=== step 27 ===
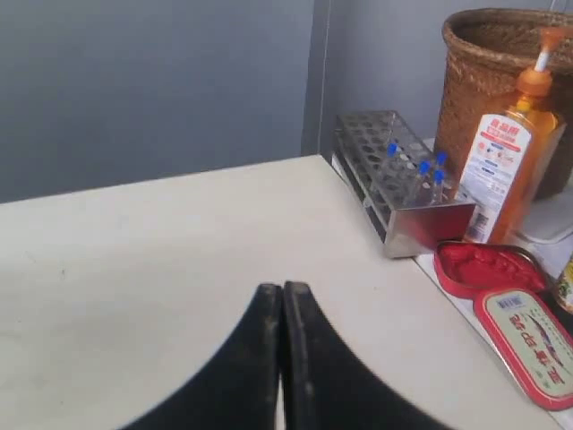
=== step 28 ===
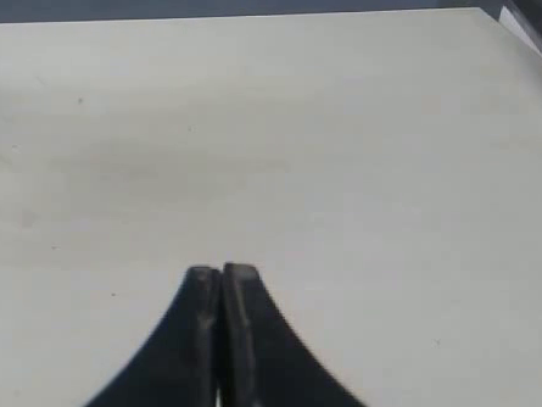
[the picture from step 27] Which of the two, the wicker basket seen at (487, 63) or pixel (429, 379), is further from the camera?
the wicker basket seen at (487, 63)
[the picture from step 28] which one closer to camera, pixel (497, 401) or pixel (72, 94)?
pixel (497, 401)
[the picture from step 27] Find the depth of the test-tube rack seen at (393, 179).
24.0 in
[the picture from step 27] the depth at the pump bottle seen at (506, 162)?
21.2 in
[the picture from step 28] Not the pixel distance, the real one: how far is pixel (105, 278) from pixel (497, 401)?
8.5 in
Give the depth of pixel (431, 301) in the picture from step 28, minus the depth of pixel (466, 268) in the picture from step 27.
-8.5 in
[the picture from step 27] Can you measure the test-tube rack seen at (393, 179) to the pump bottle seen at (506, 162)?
5.5 in
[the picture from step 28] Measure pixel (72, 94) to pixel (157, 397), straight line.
19.2 in
